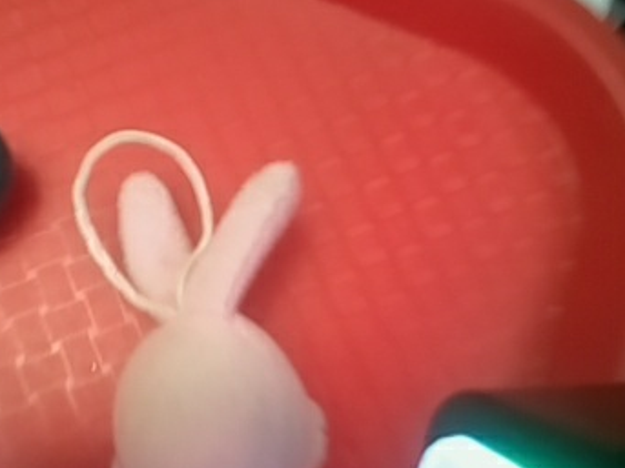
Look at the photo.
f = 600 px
Query: Compare the depth of the surface at 130,20 and the surface at 235,255; which is closer to the camera?
1. the surface at 235,255
2. the surface at 130,20
Result: 1. the surface at 235,255
Query: Compare the depth of the surface at 445,0 and the surface at 26,284; which is closer to the camera?
1. the surface at 445,0
2. the surface at 26,284
Result: 2. the surface at 26,284
Query: How far is the surface at 235,255 located from the surface at 445,0?
1. 83 mm
2. 163 mm
3. 637 mm
4. 323 mm
Result: 1. 83 mm
Query: What's the spatial distance between the surface at 276,325 and the surface at 130,20?
1. 80 mm
2. 169 mm
Result: 1. 80 mm
Query: Along the viewing direction, how far away is the surface at 574,370?
1. 92 mm
2. 134 mm
Result: 2. 134 mm
Query: depth of the surface at 11,40
1. 66 mm
2. 16 mm
3. 33 mm
4. 135 mm
Result: 4. 135 mm
